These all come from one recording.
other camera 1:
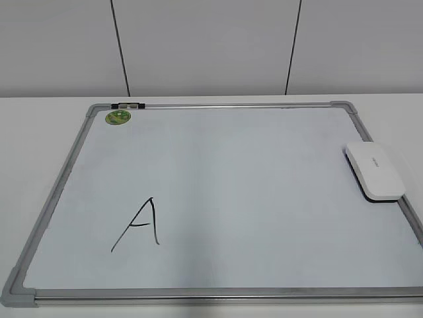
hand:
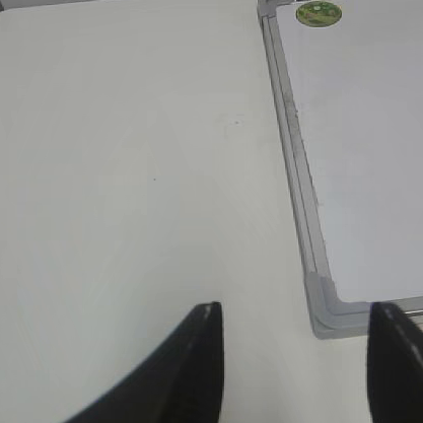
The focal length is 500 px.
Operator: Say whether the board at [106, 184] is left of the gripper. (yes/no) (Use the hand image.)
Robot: Yes
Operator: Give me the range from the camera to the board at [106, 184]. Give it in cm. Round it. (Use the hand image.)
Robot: 46
